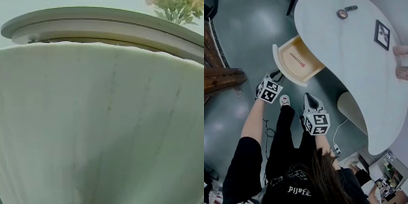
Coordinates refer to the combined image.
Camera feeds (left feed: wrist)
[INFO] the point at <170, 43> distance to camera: 22.6 cm.
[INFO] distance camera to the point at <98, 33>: 22.1 cm.
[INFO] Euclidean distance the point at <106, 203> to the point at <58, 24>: 23.5 cm.
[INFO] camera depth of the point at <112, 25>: 20.9 cm.
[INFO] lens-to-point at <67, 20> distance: 21.1 cm.
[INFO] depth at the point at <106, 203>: 8.3 cm.
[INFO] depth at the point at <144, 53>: 7.0 cm.
